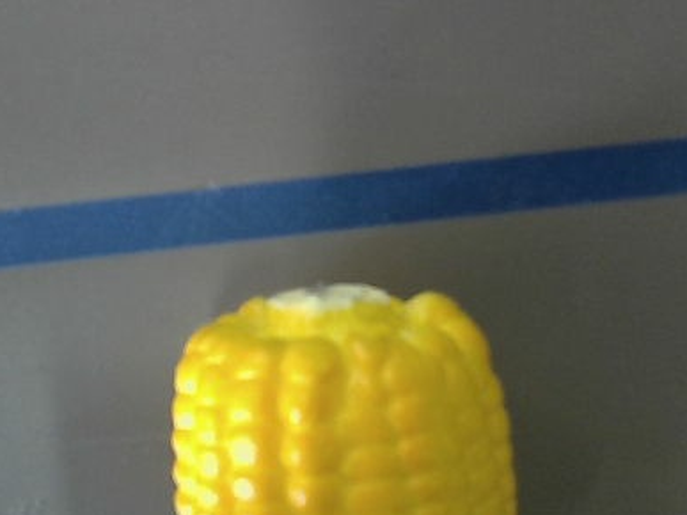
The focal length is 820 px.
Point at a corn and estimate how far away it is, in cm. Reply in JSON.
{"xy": [345, 503], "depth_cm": 10.6}
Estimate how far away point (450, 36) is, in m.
0.14
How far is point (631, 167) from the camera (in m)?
0.14
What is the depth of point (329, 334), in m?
0.11
